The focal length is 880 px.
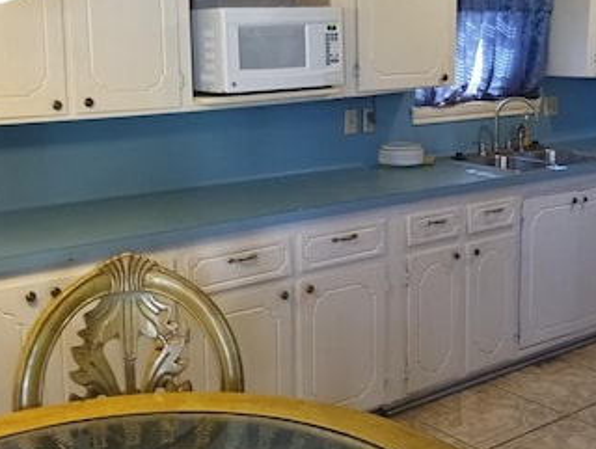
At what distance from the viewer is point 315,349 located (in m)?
3.21

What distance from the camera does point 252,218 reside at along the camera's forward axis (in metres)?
2.94

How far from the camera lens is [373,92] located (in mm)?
3575

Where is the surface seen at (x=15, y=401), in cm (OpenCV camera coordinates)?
(-60, 38, 196)

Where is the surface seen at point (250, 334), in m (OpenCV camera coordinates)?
(-0.16, 0.37, 3.04)

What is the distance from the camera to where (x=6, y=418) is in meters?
1.87

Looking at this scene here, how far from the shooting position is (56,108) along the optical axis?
9.21 feet

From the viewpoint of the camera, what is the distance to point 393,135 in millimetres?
4028

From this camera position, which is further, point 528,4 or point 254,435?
point 528,4

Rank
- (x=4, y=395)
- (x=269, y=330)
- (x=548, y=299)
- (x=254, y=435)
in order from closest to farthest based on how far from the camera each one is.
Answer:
(x=254, y=435) < (x=4, y=395) < (x=269, y=330) < (x=548, y=299)

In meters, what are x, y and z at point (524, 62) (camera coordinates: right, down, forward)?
(1.19, -0.85, 4.53)

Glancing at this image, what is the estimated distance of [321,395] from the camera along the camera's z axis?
325 centimetres

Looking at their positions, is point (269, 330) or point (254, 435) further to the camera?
point (269, 330)

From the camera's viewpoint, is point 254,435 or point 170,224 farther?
point 170,224

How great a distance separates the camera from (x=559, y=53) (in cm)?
455

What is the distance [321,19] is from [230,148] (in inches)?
25.4

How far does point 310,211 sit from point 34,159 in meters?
0.96

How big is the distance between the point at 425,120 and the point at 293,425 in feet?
8.26

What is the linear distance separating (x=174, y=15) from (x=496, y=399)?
79.8 inches

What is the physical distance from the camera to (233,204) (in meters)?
3.13

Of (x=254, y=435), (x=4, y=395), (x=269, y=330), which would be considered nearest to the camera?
(x=254, y=435)

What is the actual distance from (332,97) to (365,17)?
1.16 feet

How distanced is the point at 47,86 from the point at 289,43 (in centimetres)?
87
